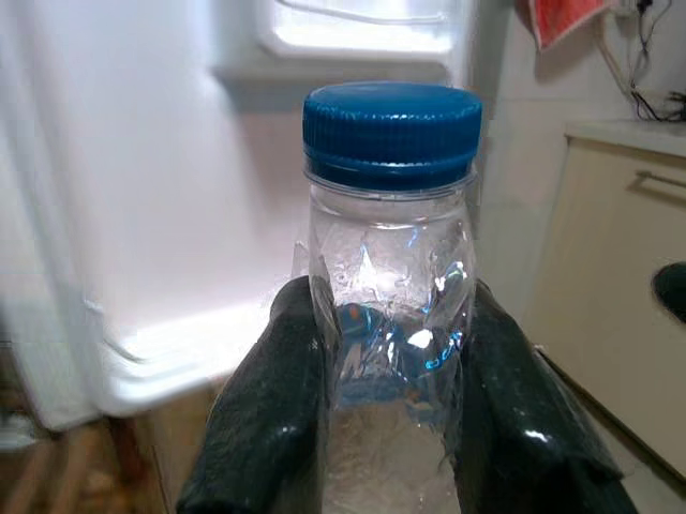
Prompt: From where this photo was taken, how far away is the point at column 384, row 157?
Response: ~6.2cm

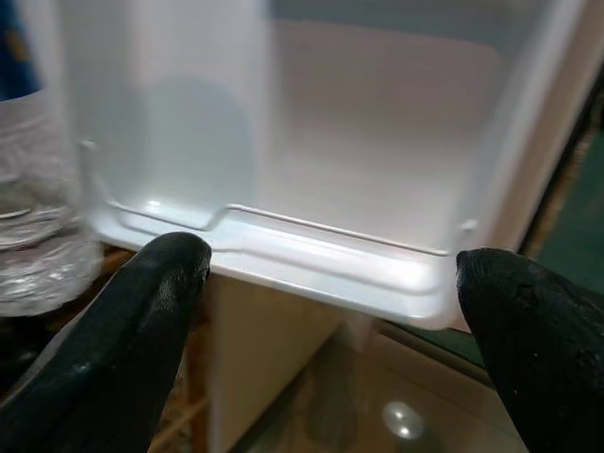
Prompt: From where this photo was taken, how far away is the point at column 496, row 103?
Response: ~24.4cm

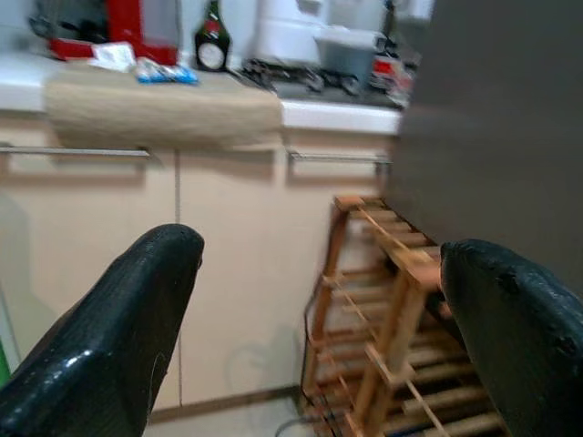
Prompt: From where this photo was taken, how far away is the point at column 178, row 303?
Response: ~8.7cm

